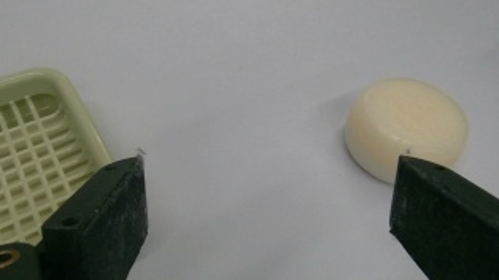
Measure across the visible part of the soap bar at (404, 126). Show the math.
Physical size ≈ 6.8 cm
Edges: (345, 143), (461, 110)
Size in pixels = √((461 − 345)² + (143 − 110)²) = 121 px
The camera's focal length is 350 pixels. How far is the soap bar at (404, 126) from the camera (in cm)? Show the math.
Distance = focal length × physical size ÷ size in pixels = 350 × 6.8 ÷ 121 = 19.7 cm
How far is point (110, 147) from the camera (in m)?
0.212
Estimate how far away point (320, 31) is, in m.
0.304
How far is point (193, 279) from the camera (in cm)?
16.8
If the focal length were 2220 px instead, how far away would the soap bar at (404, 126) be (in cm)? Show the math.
Distance = focal length × physical size ÷ size in pixels = 2220 × 6.8 ÷ 121 = 124.8 cm
